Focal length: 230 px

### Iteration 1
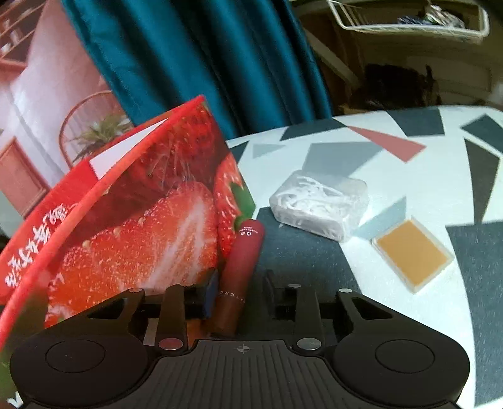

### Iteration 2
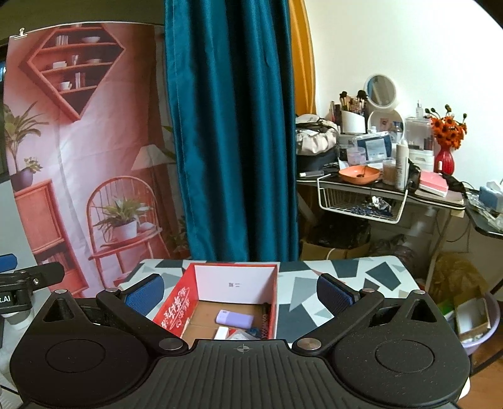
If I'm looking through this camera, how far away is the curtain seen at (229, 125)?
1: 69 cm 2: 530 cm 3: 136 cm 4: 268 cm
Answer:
1
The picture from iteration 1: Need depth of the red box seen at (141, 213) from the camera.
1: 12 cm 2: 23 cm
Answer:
1
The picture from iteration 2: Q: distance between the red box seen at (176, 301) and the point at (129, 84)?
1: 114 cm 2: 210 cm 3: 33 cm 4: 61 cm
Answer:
1
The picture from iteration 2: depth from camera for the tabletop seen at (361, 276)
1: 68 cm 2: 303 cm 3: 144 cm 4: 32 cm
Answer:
1
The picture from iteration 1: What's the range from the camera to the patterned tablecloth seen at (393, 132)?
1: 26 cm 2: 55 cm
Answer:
1
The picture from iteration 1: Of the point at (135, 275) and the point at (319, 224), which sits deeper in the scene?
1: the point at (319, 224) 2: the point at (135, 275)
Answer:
1
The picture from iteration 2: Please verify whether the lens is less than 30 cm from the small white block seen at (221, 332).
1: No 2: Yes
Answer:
1
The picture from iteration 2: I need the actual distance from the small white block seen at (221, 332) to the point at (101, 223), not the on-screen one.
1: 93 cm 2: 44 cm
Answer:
1
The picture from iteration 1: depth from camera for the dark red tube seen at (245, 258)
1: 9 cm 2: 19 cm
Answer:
2
